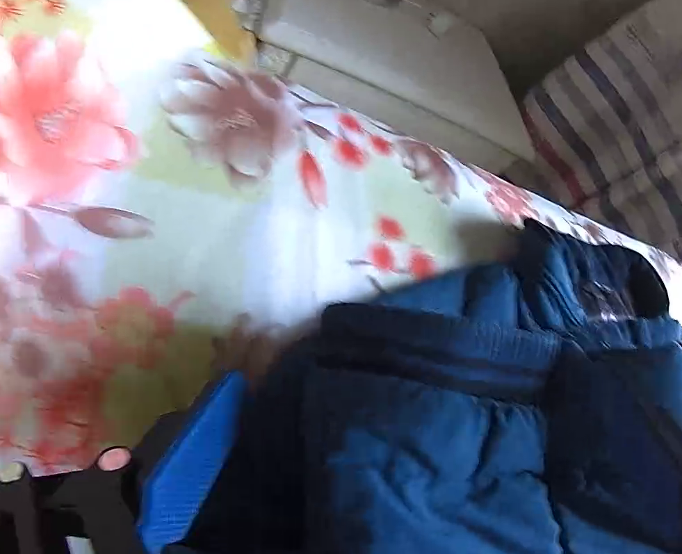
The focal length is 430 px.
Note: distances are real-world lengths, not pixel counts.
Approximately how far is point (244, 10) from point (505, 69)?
2.445 feet

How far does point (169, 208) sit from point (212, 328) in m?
0.05

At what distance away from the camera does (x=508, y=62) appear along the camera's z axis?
931 mm

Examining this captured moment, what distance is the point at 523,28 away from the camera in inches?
32.89

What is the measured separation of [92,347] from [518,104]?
0.91 m

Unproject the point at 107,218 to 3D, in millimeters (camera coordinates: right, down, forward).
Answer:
(-86, -19, 139)

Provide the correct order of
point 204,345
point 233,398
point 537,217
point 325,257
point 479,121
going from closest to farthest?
1. point 233,398
2. point 204,345
3. point 325,257
4. point 537,217
5. point 479,121

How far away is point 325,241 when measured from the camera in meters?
0.19

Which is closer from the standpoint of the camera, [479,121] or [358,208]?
[358,208]

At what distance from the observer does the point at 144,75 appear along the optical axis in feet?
0.53

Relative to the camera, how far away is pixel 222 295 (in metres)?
0.15

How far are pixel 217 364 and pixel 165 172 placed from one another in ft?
0.26

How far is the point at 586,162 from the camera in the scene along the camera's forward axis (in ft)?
2.46

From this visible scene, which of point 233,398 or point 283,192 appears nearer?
point 233,398

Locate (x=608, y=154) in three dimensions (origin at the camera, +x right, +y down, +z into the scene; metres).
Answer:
(0.529, -0.245, 0.715)

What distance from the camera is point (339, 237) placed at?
0.19 m

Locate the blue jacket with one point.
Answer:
(457,486)

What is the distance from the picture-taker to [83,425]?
11.0 cm
